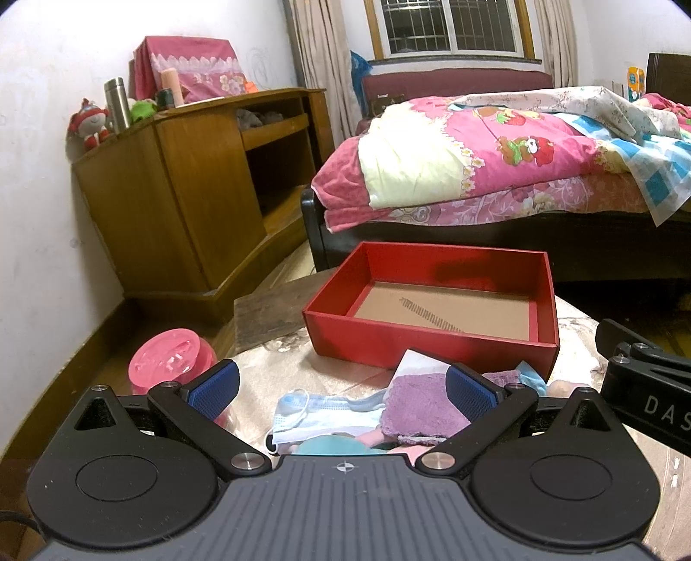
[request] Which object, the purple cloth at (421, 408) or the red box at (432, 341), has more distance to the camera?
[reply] The red box.
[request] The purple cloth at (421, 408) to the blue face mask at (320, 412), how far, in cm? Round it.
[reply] 11 cm.
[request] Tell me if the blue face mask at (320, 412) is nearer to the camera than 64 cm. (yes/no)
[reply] Yes.
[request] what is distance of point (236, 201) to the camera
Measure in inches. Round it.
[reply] 36 in.
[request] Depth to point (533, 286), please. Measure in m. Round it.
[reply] 0.40 m.
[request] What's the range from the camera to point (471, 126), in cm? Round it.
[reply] 51 cm.
